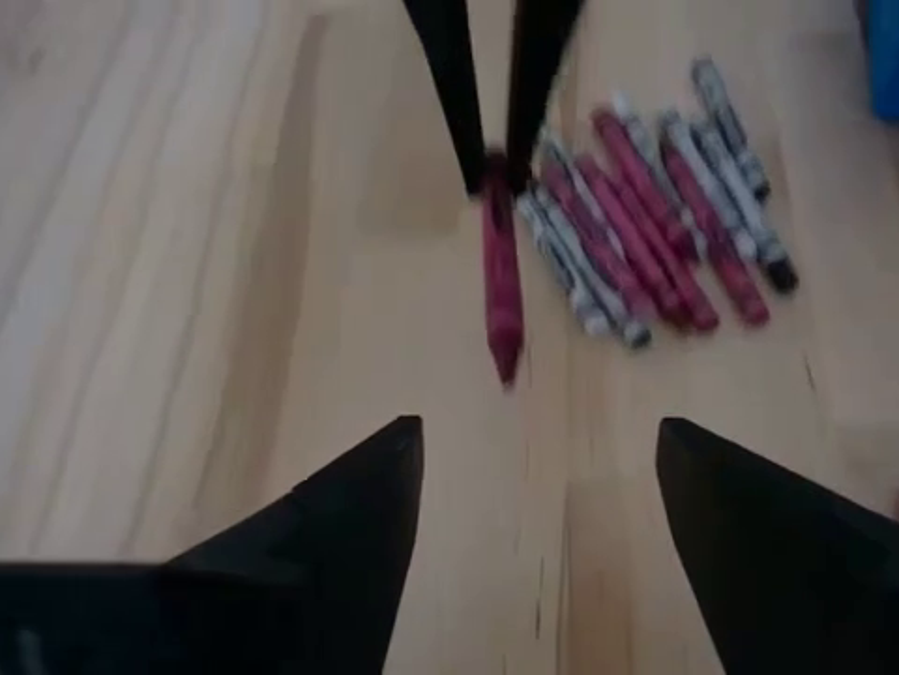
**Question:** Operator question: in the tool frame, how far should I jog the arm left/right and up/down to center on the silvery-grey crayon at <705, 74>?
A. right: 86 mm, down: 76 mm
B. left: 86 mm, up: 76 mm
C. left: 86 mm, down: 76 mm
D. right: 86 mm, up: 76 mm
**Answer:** D

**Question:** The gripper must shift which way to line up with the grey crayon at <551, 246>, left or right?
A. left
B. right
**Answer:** B

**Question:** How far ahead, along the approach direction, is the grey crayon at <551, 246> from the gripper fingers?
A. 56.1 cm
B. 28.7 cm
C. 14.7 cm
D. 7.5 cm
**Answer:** C

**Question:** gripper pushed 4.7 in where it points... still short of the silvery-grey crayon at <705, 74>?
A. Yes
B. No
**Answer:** A

